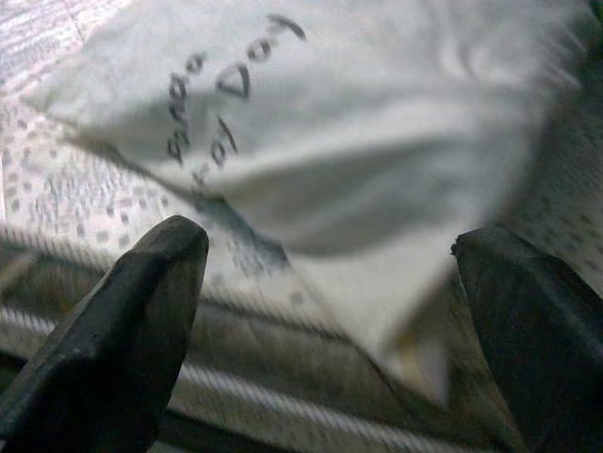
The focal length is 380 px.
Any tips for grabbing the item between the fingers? Close gently on the corner hanging between the fingers and lift slowly, since it looks soft and will likely sag.
Estimate how far the pillow at pixel 359,142 lies from point 349,392 in the physical scene. [m] Leave out the unit. 0.150
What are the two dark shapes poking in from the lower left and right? They look like the gripper's own fingers.
Could you estimate how far point 85,77 is from the camera, in m? Leave out the unit. 0.300
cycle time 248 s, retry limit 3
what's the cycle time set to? 248 s
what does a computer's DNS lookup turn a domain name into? An IP address
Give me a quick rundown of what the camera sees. A pale, soft, pillow-like item with dark handwriting on it lies on a light speckled surface with a ribbed edge. Two dark gripper fingers come in from the left and right, and the image is somewhat blurry.
how far away is point 163,19 from the camera in this shot
[m] Leave out the unit. 0.269
Checking: how far is the pillow at pixel 359,142 from my camera right now, in m? Leave out the unit. 0.177
